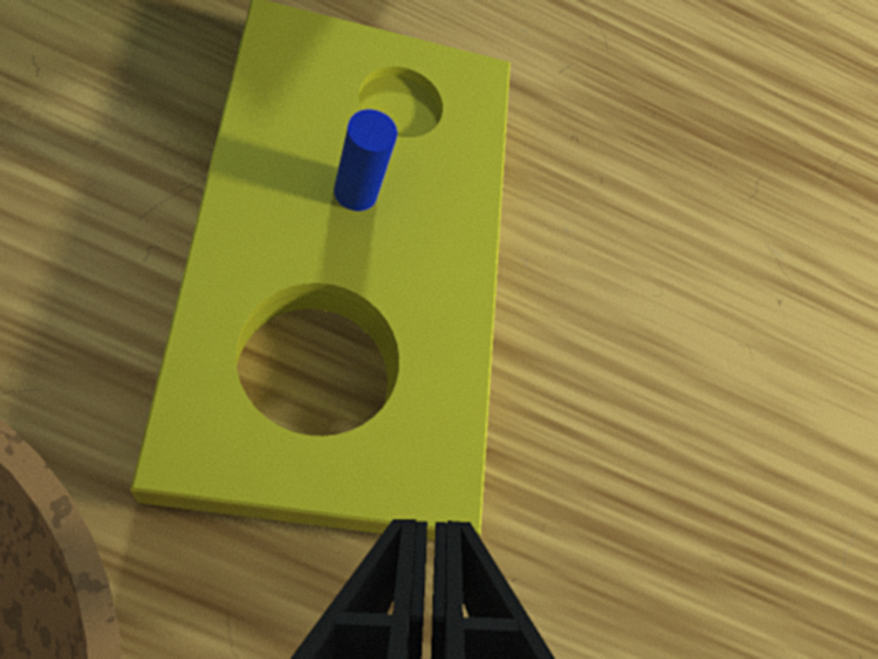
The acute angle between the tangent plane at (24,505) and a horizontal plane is 61°.
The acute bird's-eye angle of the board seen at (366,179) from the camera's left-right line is 85°.
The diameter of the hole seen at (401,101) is 2 cm.
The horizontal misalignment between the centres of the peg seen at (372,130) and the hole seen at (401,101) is 3 cm.
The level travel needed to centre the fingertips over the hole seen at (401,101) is 10 cm.
